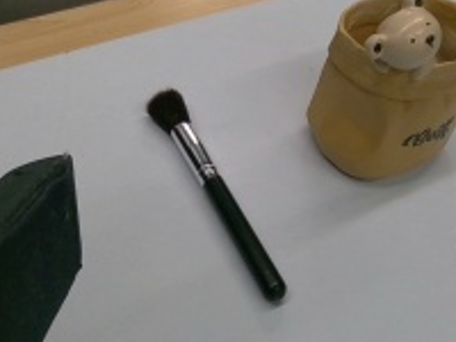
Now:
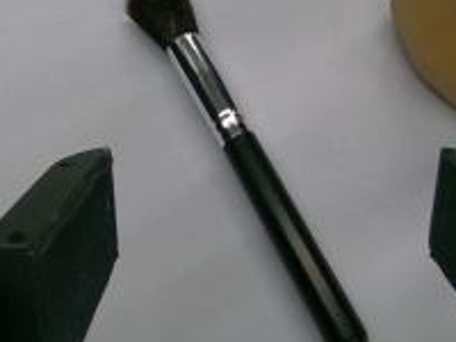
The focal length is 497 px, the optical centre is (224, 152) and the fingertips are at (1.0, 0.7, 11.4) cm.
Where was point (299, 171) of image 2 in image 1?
[249, 203]
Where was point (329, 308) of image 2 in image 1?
[262, 267]
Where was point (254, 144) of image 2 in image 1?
[223, 183]
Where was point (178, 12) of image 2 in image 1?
[179, 110]
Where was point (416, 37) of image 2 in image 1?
[319, 129]
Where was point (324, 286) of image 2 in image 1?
[259, 253]
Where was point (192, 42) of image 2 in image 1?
[187, 127]
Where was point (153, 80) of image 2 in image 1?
[160, 150]
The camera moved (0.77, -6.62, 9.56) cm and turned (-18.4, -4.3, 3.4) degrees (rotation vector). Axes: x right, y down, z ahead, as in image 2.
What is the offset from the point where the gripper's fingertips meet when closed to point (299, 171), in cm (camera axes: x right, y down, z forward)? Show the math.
Match in image 1: (249, 203)
Lens distortion: small
Without the rotation = (249, 203) rotated by (18.4, 4.3, -3.4) degrees = (286, 38)
Disparity in y = 38 - 171 = -133 px
Pixels from centre = 38 - 152 = -114 px
Depth = (focal length × move down - pixels from centre × move ahead) / disparity = (497 × (-6.62) - (-114) × 9.56) / (-133) = (-3290.14 - (-1089.84)) / (-133) = -2200.3 / (-133) = 16.5 cm
Right of the camera = (x - centre x) × depth / focal length = (299 - 224) × 16.5 / 497 = 2.5 cm
Down from the camera = (y - centre y) × depth / focal length = (171 - 152) × 16.5 / 497 = 0.6 cm
Offset = (right, down, depth) - fingertips = (2.5, 0.6, 16.5) - (1.0, 0.7, 11.4) = (1.5, -0.1, 5.1) cm
Between the fingers? no
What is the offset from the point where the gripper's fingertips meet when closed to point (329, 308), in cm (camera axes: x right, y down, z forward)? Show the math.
Match in image 1: (262, 267)
Lens distortion: small
Without the rotation = (262, 267) rotated by (18.4, 4.3, -3.4) degrees = (301, 102)
Disparity in y = 102 - 308 = -206 px
Pixels from centre = 102 - 152 = -50 px
Depth = (focal length × move down - pixels from centre × move ahead) / disparity = (497 × (-6.62) - (-50) × 9.56) / (-206) = (-3290.14 - (-478)) / (-206) = -2812.14 / (-206) = 13.7 cm
Right of the camera = (x - centre x) × depth / focal length = (329 - 224) × 13.7 / 497 = 2.9 cm
Down from the camera = (y - centre y) × depth / focal length = (308 - 152) × 13.7 / 497 = 4.3 cm
Offset = (right, down, depth) - fingertips = (2.9, 4.3, 13.7) - (1.0, 0.7, 11.4) = (1.9, 3.6, 2.3) cm
Between the fingers? no
